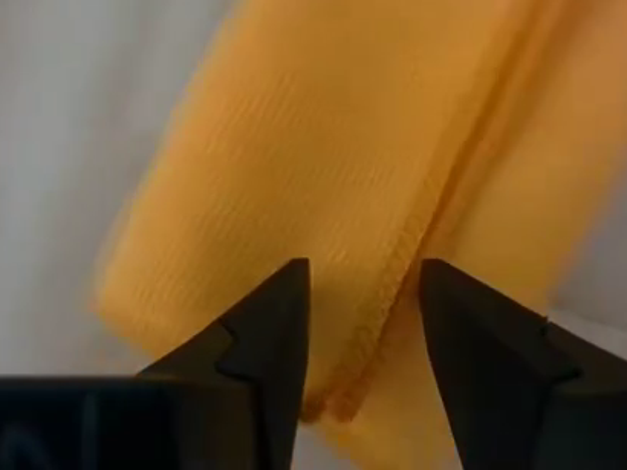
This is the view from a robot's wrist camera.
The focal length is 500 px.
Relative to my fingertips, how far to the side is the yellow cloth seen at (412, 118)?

Compared with the fingertips, the yellow cloth seen at (412, 118) sits off to the side by 1 cm to the right.

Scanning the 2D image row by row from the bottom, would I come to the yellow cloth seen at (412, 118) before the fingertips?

No.

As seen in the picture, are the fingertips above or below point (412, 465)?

In the picture, the fingertips are above point (412, 465).

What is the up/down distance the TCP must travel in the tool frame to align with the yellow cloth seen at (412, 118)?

The up/down offset of the yellow cloth seen at (412, 118) from the tool axis, in the gripper's own frame, is 3 cm up.

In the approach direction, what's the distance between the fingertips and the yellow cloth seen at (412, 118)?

Along the tool axis, the yellow cloth seen at (412, 118) sits beyond the tool tip by 3 cm.

